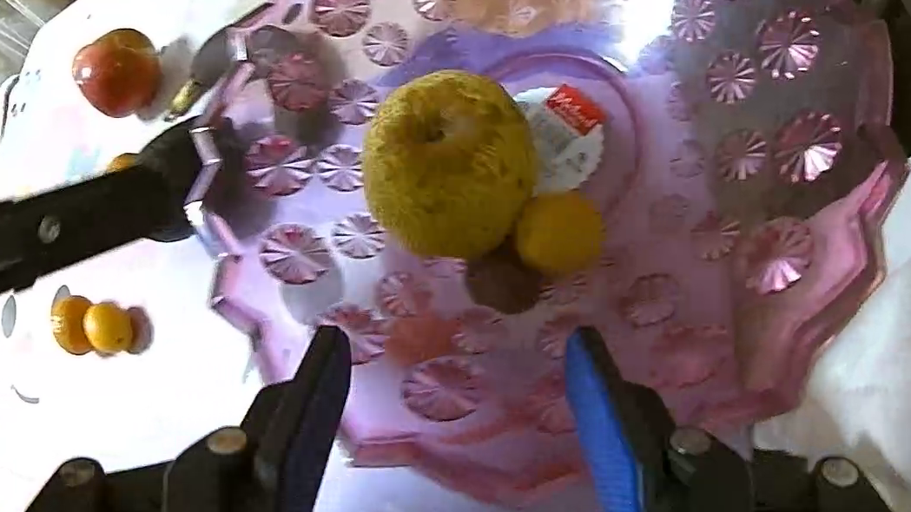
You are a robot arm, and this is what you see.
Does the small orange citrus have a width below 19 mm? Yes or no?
No
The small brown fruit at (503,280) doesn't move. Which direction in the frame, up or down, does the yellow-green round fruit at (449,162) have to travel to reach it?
Down
